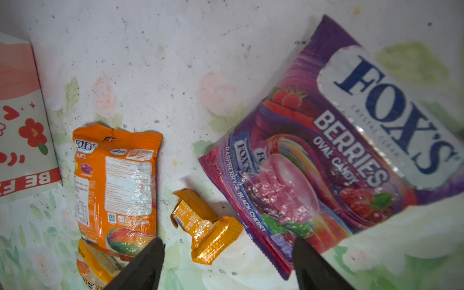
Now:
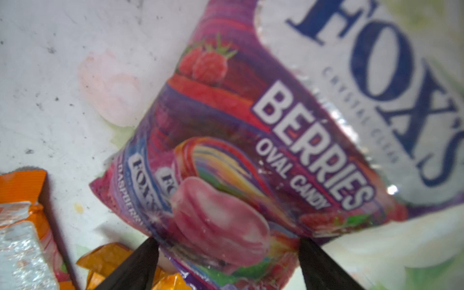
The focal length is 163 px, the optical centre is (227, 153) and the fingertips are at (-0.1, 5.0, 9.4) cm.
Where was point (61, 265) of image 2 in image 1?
[155, 197]
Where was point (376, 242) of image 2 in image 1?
[384, 229]
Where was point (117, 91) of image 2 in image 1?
[221, 94]
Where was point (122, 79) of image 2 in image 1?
[226, 87]
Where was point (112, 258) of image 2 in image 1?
[192, 197]
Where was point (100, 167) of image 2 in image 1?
[197, 138]
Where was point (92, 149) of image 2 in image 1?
[195, 126]
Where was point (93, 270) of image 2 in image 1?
[182, 199]
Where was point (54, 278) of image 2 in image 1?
[151, 203]
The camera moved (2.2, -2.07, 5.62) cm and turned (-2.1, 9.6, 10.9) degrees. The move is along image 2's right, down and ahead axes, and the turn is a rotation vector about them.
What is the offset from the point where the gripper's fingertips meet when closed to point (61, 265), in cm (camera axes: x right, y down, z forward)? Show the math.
Match in image 1: (155, 197)
Lens distortion: small
Without the rotation = (155, 197) rotated by (2.1, -9.6, -10.9) degrees = (131, 211)
Parallax in x = 131 - 61 = 70 px
Pixels from centre = 131 - 227 = -96 px
Depth = (focal length * move right - pixels from centre * move ahead) / parallax = (163 * 2.2 - (-96) * 5.62) / 70 = (358.6 - (-539.52)) / 70 = 898.12 / 70 = 12.8 cm
Right of the camera ≈ -13.1 cm
Down from the camera ≈ 8.3 cm
Offset = (right, down, depth) - fingertips = (-13.1, 8.3, 12.8) - (-0.1, 5.0, 9.4) = (-13.0, 3.3, 3.4) cm
Between the fingers? no
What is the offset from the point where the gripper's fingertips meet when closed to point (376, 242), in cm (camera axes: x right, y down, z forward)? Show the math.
Match in image 1: (384, 229)
Lens distortion: small
Without the rotation = (384, 229) rotated by (2.1, -9.6, -10.9) degrees = (346, 188)
Parallax in y = 188 - 242 = -54 px
Pixels from centre = 188 - 153 = 35 px
Depth = (focal length * move down - pixels from centre * move ahead) / parallax = (163 * (-2.07) - 35 * 5.62) / (-54) = (-337.41 - 196.7) / (-54) = -534.11 / (-54) = 9.9 cm
Right of the camera ≈ 9.1 cm
Down from the camera ≈ 5.0 cm
Offset = (right, down, depth) - fingertips = (9.1, 5.0, 9.9) - (-0.1, 5.0, 9.4) = (9.2, 0.0, 0.5) cm
Between the fingers? no
